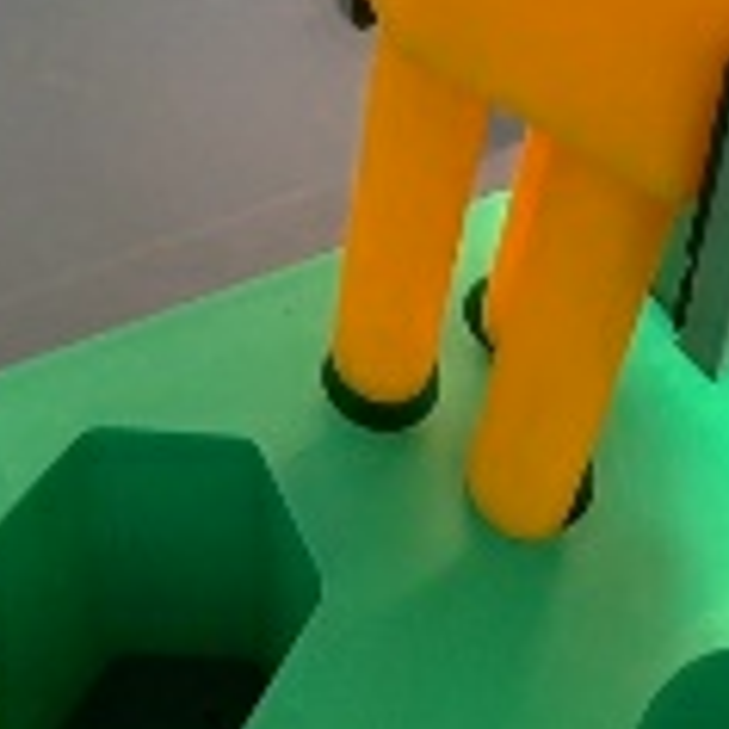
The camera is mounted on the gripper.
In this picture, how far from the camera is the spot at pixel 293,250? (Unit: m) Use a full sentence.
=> The spot at pixel 293,250 is at a depth of 0.283 meters.
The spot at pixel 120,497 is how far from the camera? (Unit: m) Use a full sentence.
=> Relative to the camera, the spot at pixel 120,497 sits at a depth of 0.180 meters.
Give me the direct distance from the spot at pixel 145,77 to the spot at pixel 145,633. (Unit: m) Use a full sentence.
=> The Euclidean distance from the spot at pixel 145,77 to the spot at pixel 145,633 measures 0.174 meters.
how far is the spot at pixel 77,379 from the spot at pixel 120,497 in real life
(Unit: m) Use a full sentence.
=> As the crow flies, the spot at pixel 120,497 to the spot at pixel 77,379 is 0.017 meters.
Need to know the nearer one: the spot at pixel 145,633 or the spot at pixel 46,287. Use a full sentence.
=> Comparing the spot at pixel 145,633 and the spot at pixel 46,287, the smaller distance from the camera belongs to the spot at pixel 145,633.
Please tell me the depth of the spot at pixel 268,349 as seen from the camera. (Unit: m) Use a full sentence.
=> The spot at pixel 268,349 is at a depth of 0.185 meters.
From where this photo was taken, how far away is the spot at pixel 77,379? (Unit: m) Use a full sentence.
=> Relative to the camera, the spot at pixel 77,379 sits at a depth of 0.177 meters.
